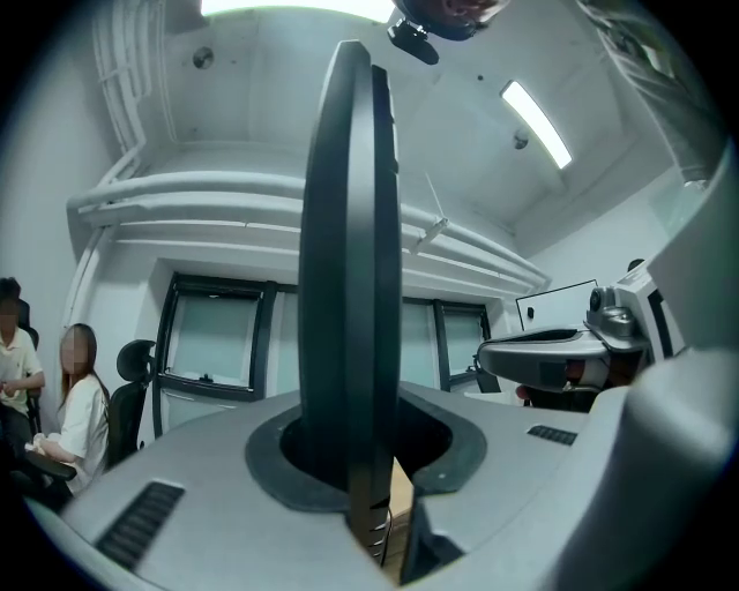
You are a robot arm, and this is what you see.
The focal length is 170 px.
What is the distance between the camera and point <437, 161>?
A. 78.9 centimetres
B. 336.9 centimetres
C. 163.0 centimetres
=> C
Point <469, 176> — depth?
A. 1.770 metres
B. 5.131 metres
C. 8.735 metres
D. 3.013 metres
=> A
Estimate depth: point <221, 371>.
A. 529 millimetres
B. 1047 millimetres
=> B
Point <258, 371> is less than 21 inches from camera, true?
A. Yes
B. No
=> B
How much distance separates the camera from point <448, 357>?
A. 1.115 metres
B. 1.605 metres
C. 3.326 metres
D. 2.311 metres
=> B
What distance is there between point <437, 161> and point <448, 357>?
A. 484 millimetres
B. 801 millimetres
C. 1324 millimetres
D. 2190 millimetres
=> D
